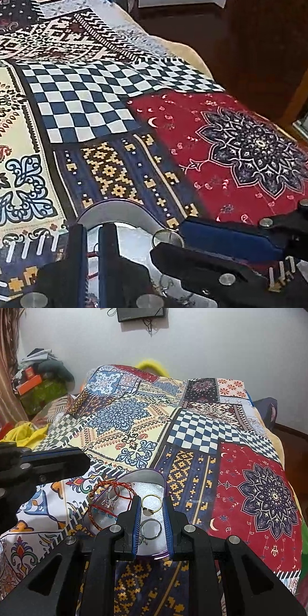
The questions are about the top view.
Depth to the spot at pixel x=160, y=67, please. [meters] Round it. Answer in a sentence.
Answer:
The camera is separated from the spot at pixel x=160, y=67 by 0.43 m.
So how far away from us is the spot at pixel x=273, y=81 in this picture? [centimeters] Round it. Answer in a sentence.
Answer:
From the viewpoint of this photo, the spot at pixel x=273, y=81 is 174 cm away.
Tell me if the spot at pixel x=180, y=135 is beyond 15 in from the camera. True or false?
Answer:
False.
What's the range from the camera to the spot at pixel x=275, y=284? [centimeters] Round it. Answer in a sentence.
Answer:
The z-distance from the camera to the spot at pixel x=275, y=284 is 21 cm.
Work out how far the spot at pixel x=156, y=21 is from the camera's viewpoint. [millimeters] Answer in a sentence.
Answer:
The range from the camera to the spot at pixel x=156, y=21 is 1858 mm.
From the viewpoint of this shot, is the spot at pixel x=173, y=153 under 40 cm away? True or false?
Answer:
True.
